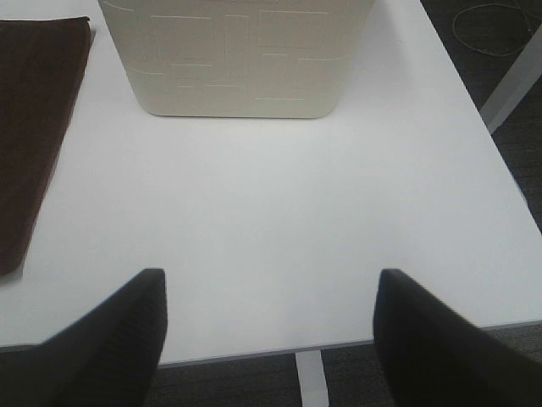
From the end effector fingertips to the beige basket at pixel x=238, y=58 it is 29.6 cm.
